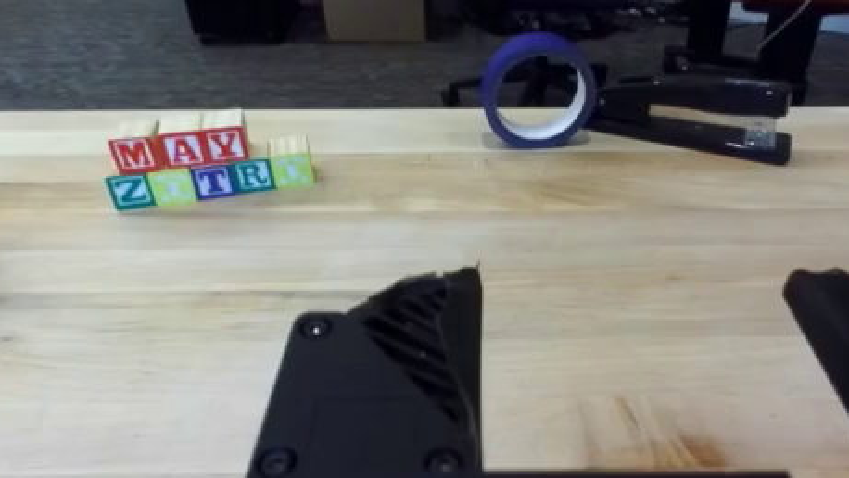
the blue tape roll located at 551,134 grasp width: 9.8 cm
